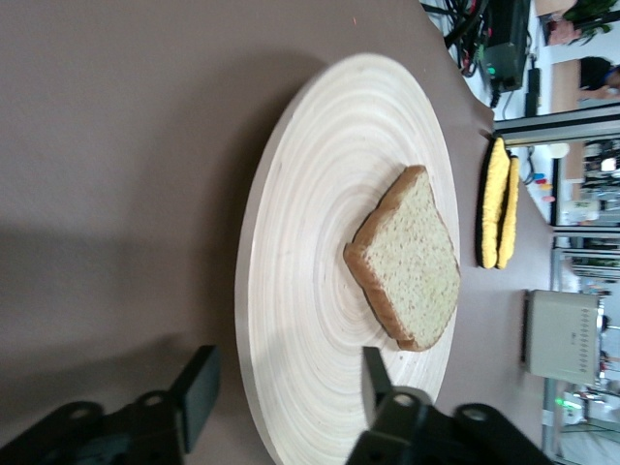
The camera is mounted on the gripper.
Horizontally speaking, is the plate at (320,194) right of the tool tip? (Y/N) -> Y
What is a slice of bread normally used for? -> Eating, often in sandwiches or as toast
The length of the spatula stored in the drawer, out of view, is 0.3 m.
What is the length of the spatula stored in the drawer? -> The spatula stored in the drawer is 0.3 m long.
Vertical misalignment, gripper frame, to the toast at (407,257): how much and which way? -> 0.032 m up
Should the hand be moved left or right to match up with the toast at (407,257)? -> right
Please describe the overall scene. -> A slice of bread rests on a round, pale board with a ringed pattern, set on a brownish-grey tabletop. Black gripper fingers reach in from the edge of the view, and a yellow and black object lies beyond the board. The background shows a cluttered indoor workspace with cables and equipment.
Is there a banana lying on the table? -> No, there is no banana on the table.
